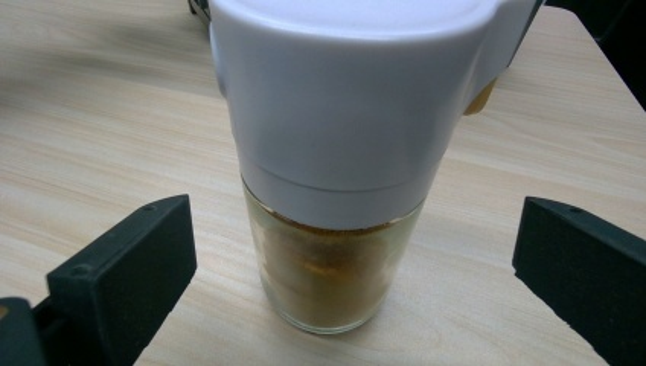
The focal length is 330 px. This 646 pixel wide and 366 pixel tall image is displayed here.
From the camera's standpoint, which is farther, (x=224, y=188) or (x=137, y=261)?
(x=224, y=188)

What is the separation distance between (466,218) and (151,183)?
215mm

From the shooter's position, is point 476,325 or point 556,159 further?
point 556,159

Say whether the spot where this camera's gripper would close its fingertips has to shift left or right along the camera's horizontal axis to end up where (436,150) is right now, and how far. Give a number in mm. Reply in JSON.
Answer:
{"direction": "right", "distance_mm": 21}

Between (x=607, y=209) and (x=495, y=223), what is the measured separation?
0.284 feet

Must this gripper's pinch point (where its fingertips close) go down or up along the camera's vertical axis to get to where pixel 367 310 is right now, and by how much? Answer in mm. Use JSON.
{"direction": "down", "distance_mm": 51}

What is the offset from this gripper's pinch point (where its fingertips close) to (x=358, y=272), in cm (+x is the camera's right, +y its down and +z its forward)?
(0.4, 2.5, 0.3)

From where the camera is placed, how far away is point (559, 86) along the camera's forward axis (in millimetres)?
352

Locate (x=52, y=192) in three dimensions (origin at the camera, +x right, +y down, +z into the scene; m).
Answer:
(-0.178, 0.007, 0.217)

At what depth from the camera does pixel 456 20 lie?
6.5 centimetres

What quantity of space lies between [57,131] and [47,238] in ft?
0.366

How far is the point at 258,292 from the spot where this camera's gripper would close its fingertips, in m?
0.093

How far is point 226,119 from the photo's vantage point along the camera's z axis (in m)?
0.283

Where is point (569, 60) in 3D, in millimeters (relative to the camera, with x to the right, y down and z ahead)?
(300, -149, 400)

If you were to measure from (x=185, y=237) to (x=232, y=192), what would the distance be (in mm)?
141

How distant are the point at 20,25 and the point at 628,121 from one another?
26.24 inches

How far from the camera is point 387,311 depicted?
0.172m

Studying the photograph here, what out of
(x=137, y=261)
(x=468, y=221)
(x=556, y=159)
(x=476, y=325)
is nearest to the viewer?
(x=137, y=261)

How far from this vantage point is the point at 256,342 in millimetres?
158

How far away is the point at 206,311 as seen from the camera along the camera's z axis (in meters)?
0.167

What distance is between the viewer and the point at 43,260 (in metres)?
0.183

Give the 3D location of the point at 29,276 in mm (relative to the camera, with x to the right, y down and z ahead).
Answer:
(-156, 50, 176)

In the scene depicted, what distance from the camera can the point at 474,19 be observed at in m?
0.067

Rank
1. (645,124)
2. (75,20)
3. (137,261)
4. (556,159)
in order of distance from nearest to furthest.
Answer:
1. (137,261)
2. (556,159)
3. (645,124)
4. (75,20)

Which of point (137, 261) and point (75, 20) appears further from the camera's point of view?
point (75, 20)

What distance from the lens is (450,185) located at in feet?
0.786

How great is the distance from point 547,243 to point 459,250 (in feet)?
0.409
